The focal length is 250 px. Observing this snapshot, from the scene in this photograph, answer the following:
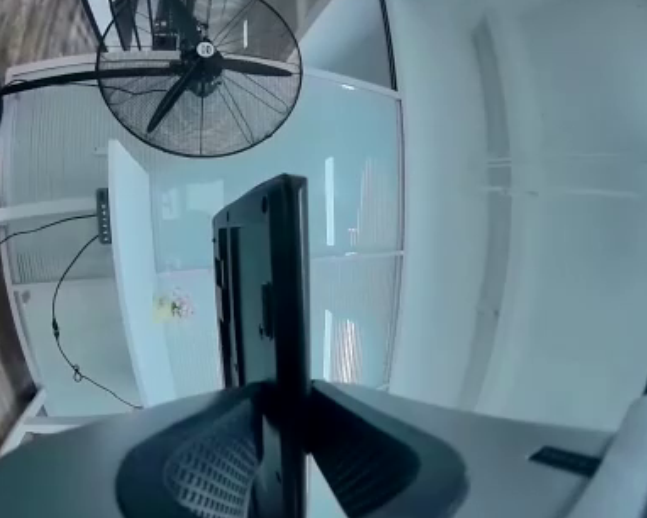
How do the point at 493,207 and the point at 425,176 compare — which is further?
the point at 493,207

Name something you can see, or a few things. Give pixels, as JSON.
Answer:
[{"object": "keyboard", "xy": [268, 314]}]

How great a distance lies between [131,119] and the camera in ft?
2.128

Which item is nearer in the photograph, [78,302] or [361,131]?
[78,302]

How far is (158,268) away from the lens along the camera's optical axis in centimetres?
105.9

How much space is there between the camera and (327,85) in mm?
1354

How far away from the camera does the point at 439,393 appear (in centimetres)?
228.9

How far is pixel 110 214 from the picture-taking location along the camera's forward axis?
0.473m

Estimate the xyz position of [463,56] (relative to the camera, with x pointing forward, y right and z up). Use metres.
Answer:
(1.908, 1.374, 1.864)

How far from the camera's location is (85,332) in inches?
34.64

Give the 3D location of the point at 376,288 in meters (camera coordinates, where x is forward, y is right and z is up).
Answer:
(1.734, 0.365, -0.201)

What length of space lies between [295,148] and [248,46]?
59.0 cm

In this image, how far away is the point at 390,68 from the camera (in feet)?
5.194

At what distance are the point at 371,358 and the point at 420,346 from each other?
19.01 inches

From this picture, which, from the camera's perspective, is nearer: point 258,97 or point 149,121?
point 149,121

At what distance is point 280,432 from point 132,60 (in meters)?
1.286

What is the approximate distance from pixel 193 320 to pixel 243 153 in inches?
35.48

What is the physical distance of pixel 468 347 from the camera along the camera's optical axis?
93.57 inches
